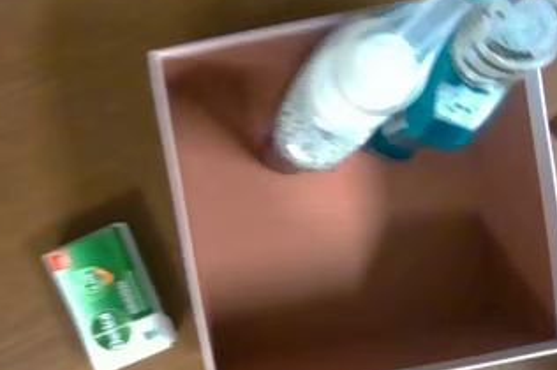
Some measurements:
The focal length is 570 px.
<question>Looking at this image, is the green pack too wide for a gripper whose fingers open to 33 millimeters? Return a boolean.</question>
<answer>true</answer>
<question>To get to the green pack, must the teal mouthwash bottle move right or left in the picture?</question>
<answer>left</answer>
<question>Hey, can you tell me whether the teal mouthwash bottle is closer to the camera or farther from it than the green pack?</question>
<answer>closer</answer>
<question>On screen, relative to the green pack, is the teal mouthwash bottle up or down?</question>
<answer>up</answer>
